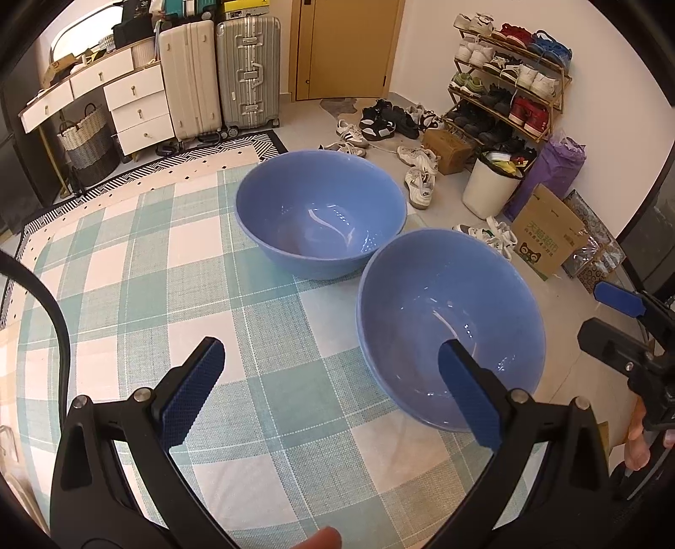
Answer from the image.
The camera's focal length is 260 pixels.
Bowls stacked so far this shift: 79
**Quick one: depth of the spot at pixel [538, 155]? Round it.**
111cm

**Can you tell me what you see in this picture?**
Two blue bowls are on a checked tablecloth in front of a gripper, with suitcases, white drawers, a door and lots of shoes in the background.

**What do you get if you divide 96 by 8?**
96 divided by 8 is 12.

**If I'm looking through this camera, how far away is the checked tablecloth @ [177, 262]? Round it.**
33cm

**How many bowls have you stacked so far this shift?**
I have stacked 79 bowls so far this shift.

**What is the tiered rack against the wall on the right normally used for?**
Storing shoes

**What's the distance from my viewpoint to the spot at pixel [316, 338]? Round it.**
29cm

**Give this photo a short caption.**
Gripper reaching toward two blue bowls

